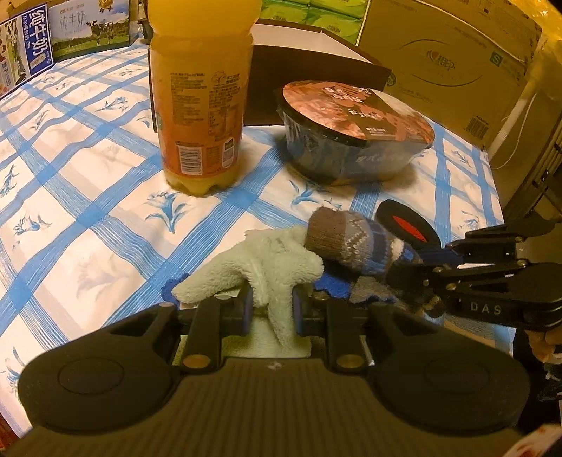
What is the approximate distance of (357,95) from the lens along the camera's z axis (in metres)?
0.29

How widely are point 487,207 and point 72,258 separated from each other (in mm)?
599

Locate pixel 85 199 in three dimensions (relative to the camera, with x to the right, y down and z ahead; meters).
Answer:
(-0.201, -0.025, 0.227)

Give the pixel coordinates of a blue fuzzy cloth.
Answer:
(334,287)

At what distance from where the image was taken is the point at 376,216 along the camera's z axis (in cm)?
27.3

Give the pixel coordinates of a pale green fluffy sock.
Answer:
(260,264)

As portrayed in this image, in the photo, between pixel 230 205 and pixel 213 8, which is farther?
pixel 230 205

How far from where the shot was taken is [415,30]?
1.335 ft

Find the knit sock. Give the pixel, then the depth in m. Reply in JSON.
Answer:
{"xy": [355, 243], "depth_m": 0.181}

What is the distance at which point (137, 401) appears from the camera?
42mm

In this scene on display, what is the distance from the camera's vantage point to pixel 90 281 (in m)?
0.18

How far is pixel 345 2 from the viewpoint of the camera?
1.438ft

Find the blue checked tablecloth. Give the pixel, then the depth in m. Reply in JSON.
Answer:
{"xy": [88, 176], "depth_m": 0.246}

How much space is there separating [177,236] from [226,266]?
110mm

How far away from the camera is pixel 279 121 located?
360 mm

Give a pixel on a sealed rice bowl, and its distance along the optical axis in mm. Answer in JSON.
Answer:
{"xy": [355, 130], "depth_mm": 228}

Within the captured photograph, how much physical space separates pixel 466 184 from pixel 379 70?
258 millimetres

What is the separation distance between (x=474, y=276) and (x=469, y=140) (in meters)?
0.59

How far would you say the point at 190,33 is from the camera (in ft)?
0.46

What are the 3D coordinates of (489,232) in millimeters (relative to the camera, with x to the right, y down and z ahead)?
(183, 8, 167)

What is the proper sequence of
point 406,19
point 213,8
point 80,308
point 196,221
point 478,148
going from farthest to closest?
point 478,148, point 406,19, point 196,221, point 80,308, point 213,8

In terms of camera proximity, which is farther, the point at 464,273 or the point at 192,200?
the point at 192,200
